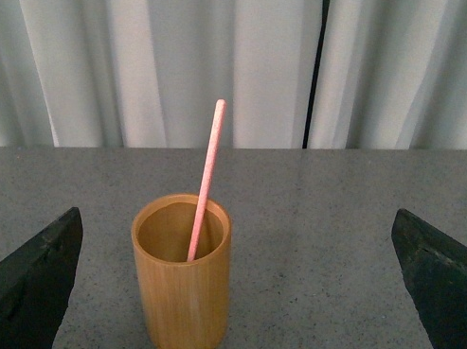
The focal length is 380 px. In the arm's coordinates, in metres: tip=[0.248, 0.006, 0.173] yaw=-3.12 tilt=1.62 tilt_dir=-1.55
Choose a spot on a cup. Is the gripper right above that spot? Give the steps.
Cup: at (185, 294)
Spot straight below the gripper: below the picture
Error right in the picture ≈ -0.023 m
Error up in the picture ≈ 0.122 m
Picture right, in the arm's axes = (cos(yaw), sin(yaw)) = (cos(-3.12), sin(-3.12)) = (-1.000, -0.022)
Picture up, in the arm's axes = (-sin(yaw), cos(yaw)) = (0.022, -1.000)
Move = error right × picture right + error up × picture up = -0.023 × (-1.000, -0.022) + 0.122 × (0.022, -1.000) = (0.026, -0.121) m
Target = tip + move = (0.248, 0.006) + (0.026, -0.121) = (0.274, -0.115) m
Length of the move = √(0.026² + (-0.121)²) = 0.124 m
Lined up (within 0.02 m)? 0.124 ≥ 0.02, so no
